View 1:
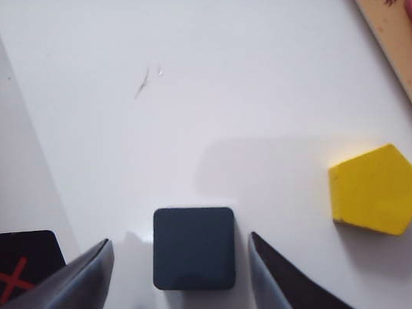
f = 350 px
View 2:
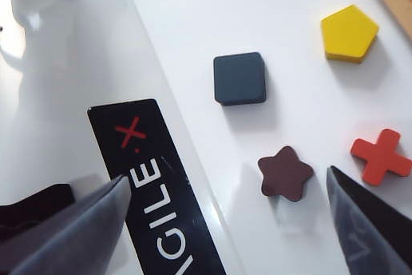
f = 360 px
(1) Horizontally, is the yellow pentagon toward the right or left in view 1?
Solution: right
